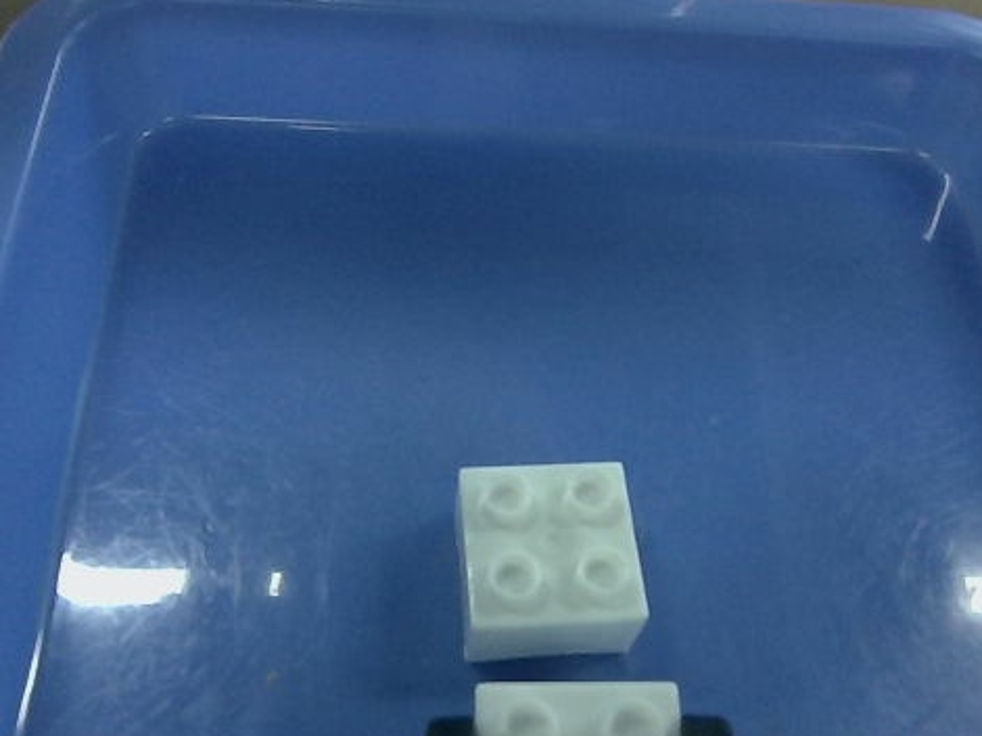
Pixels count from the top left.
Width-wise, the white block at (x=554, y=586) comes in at 32 mm.
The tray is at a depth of 233 mm.
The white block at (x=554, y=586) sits 173 mm from the camera.
